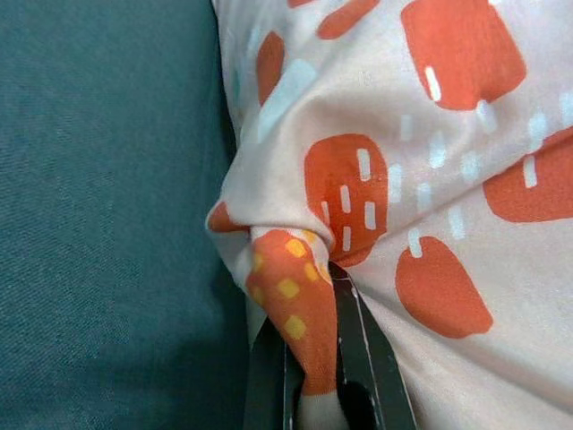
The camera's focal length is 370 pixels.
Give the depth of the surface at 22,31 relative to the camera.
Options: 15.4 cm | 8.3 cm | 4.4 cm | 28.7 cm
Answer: 15.4 cm
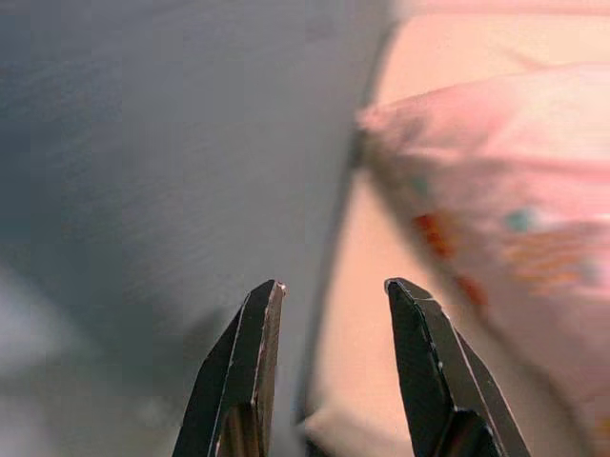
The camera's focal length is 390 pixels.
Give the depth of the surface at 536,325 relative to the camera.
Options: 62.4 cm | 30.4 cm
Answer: 30.4 cm
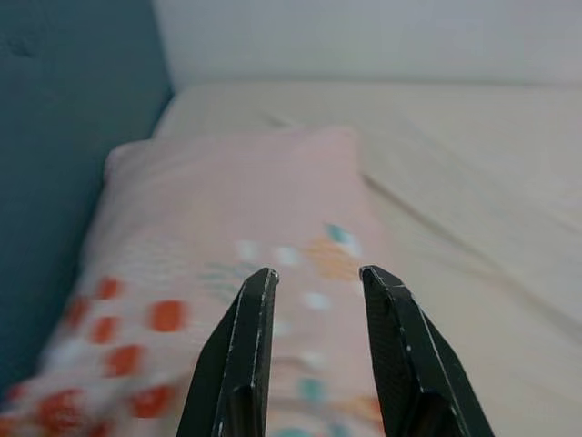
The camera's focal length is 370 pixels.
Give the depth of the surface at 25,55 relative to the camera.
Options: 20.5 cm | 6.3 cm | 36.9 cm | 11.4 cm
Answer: 36.9 cm
